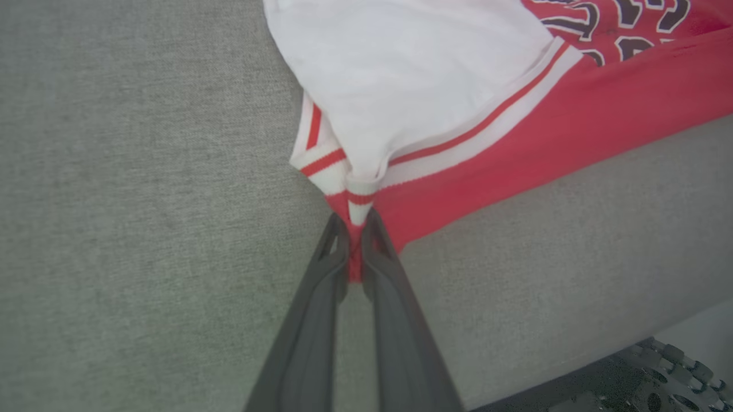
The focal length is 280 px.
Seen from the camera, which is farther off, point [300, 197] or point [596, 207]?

point [596, 207]

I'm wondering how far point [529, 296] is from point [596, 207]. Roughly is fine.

approx. 7 cm

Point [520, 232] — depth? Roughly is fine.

approx. 15 cm

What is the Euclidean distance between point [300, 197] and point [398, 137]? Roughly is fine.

approx. 5 cm

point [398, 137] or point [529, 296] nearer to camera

point [398, 137]

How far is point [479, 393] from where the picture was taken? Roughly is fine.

approx. 13 cm

